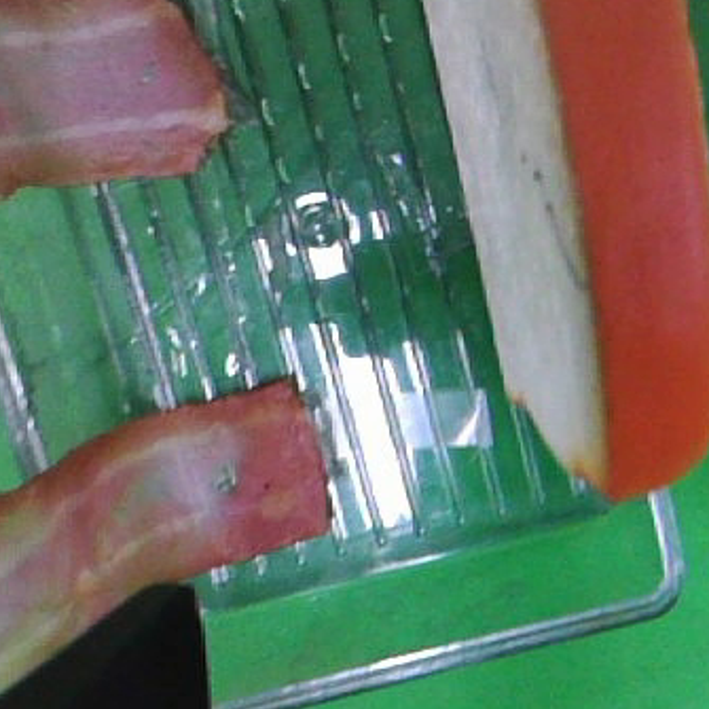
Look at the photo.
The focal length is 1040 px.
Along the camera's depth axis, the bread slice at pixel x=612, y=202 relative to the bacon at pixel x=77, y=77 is closer.
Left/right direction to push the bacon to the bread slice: right.
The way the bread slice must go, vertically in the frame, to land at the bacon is up.
